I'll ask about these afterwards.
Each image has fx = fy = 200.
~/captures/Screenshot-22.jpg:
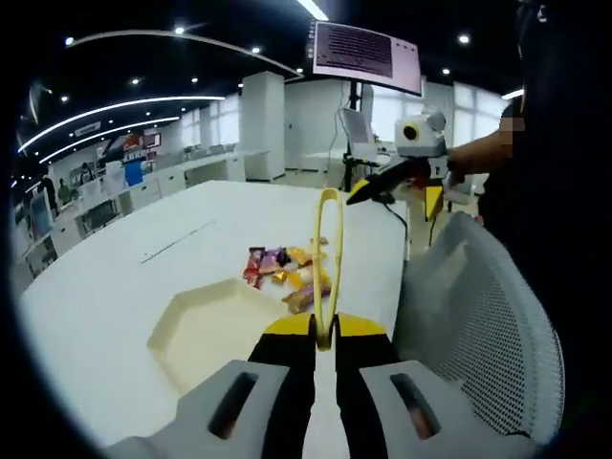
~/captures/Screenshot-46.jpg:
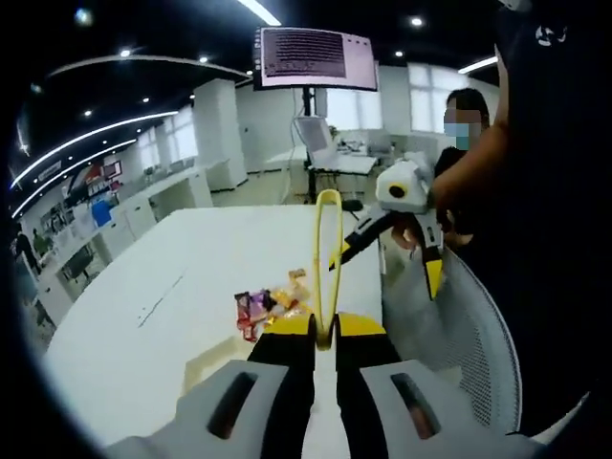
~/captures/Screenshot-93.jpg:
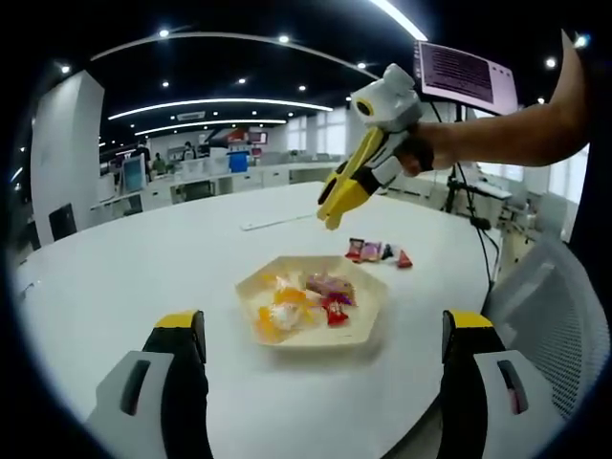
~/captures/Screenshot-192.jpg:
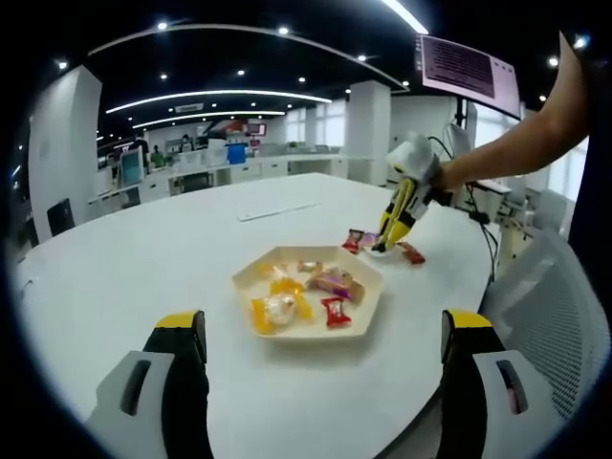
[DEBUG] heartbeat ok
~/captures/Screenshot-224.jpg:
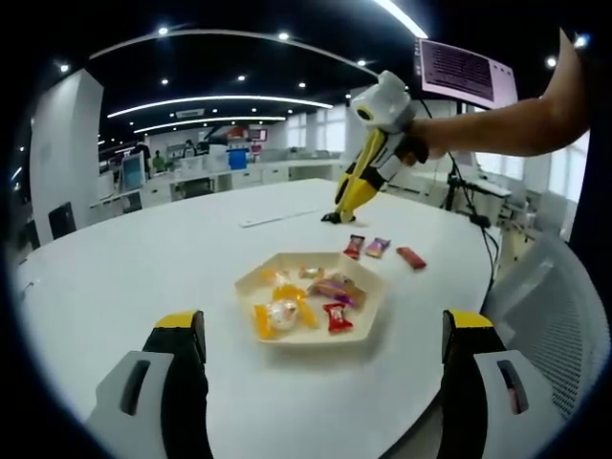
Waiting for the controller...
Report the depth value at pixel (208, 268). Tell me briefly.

The camera is 0.360 m from pixel (208, 268).

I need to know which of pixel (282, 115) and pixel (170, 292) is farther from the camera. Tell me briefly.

Pixel (282, 115), it's more distant.

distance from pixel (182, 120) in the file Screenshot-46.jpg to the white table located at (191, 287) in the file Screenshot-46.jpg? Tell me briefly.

~5.662 m

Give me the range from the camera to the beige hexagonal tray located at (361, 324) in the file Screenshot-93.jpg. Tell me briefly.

Estimated at 0.248 m.

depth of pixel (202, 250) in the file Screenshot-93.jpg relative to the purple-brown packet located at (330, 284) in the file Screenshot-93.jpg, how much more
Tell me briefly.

0.131 m, approximately.

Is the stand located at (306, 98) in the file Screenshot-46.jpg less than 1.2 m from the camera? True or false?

True.

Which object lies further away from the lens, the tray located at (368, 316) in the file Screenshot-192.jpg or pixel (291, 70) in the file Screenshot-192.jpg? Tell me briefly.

Pixel (291, 70) in the file Screenshot-192.jpg, by depth.

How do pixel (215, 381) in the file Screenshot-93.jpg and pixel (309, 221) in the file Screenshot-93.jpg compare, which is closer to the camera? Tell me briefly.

Pretty sure it's pixel (215, 381) in the file Screenshot-93.jpg.

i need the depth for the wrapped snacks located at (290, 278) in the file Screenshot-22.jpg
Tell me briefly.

I'd say 0.353 m.

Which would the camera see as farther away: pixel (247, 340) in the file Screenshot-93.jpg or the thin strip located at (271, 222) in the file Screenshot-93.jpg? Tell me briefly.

The thin strip located at (271, 222) in the file Screenshot-93.jpg lies farther out.

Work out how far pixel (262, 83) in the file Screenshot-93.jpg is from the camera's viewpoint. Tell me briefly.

Looks like 3.740 m.

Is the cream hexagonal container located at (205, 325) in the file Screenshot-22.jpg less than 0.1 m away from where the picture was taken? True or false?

False.

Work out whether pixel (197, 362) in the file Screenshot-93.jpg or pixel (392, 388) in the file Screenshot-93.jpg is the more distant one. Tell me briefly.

I'd go with pixel (392, 388) in the file Screenshot-93.jpg.

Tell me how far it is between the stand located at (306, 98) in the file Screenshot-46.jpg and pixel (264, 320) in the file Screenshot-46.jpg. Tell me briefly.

Somewhere around 0.928 m.

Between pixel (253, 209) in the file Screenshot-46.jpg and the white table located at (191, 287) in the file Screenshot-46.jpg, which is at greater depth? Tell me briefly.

Pixel (253, 209) in the file Screenshot-46.jpg is deeper.

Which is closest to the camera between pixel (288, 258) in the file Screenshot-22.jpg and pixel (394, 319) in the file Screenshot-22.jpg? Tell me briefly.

pixel (394, 319) in the file Screenshot-22.jpg

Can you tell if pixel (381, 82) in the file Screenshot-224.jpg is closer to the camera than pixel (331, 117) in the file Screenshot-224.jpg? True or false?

True.

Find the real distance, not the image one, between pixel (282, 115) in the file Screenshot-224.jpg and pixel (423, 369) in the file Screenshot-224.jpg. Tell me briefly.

Best guess: 6.810 m.

